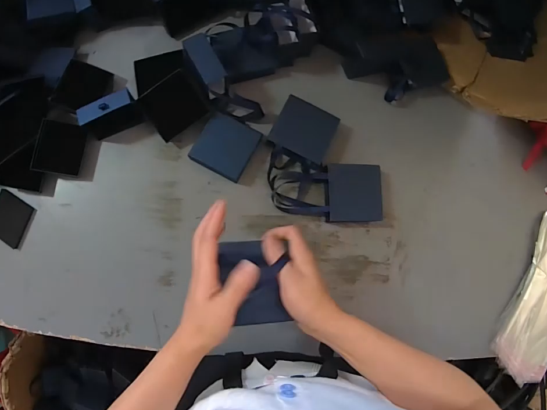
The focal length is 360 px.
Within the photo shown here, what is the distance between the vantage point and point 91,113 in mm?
473

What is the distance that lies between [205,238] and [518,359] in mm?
710

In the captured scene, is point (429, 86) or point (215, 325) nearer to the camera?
point (215, 325)

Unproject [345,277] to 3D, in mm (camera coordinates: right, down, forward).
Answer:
(120, 118, 584)

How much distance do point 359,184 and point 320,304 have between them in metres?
0.26

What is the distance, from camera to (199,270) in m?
0.35

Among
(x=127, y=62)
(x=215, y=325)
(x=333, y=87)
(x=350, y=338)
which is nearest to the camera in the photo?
(x=215, y=325)

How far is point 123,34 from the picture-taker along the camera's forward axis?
57.3 centimetres

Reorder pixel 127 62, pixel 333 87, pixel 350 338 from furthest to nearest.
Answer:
pixel 333 87 → pixel 127 62 → pixel 350 338

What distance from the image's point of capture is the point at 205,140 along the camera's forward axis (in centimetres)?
54.9

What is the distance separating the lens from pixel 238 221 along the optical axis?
1.877 ft

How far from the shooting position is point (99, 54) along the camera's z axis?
570 mm

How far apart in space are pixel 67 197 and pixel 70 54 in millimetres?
261

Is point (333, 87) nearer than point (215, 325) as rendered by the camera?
No

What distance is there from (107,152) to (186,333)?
0.37 metres

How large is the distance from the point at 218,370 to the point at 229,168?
299 millimetres

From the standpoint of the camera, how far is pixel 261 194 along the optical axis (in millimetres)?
582

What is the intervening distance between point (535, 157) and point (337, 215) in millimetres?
509

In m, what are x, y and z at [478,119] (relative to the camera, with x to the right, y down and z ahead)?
(0.415, -0.186, 0.637)

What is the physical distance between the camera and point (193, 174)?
56.8cm

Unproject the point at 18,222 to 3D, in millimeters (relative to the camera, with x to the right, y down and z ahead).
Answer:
(-451, 16, 525)

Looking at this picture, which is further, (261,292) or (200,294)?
(261,292)

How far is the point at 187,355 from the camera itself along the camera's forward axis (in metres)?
0.32
